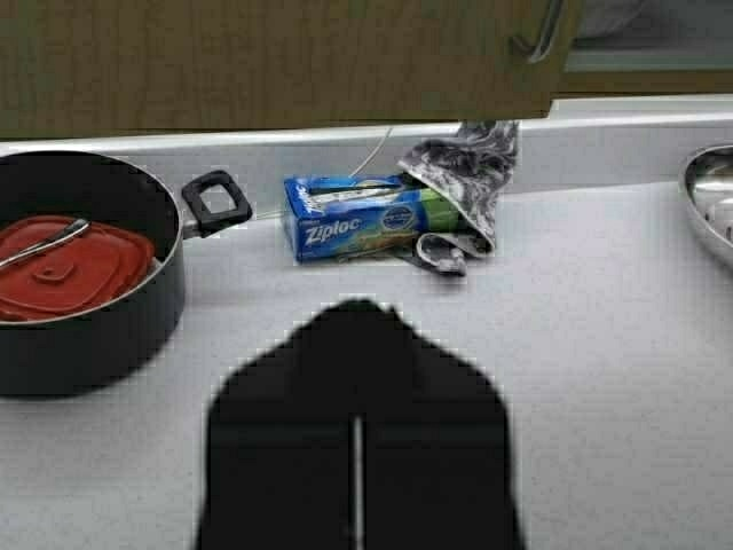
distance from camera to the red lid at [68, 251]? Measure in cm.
about 73.3 cm

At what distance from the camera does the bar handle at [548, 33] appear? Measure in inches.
about 15.9 in

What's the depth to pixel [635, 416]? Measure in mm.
about 696 mm

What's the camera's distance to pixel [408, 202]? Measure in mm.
about 779 mm

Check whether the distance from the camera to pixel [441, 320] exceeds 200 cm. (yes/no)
no

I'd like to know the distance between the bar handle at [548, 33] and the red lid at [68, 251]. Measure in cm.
about 51.3 cm

